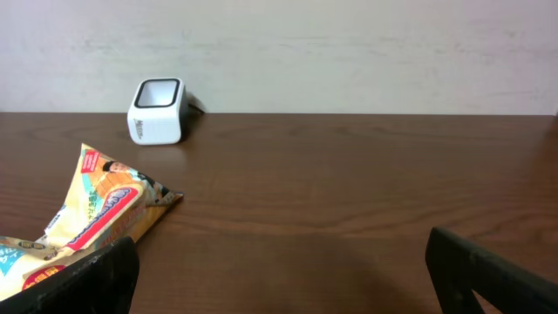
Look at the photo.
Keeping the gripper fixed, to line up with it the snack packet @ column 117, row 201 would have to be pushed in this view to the right.
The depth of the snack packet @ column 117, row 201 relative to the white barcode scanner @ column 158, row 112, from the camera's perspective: closer.
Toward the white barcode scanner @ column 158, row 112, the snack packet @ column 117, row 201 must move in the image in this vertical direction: up.
